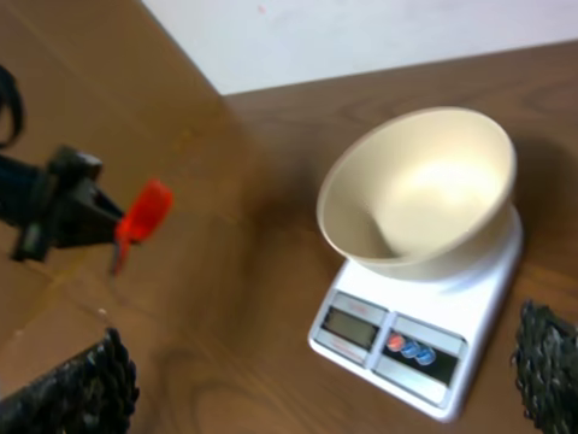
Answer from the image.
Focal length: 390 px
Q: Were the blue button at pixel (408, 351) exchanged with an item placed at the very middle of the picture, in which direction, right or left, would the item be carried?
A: right
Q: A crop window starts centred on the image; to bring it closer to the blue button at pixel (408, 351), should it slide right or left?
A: right
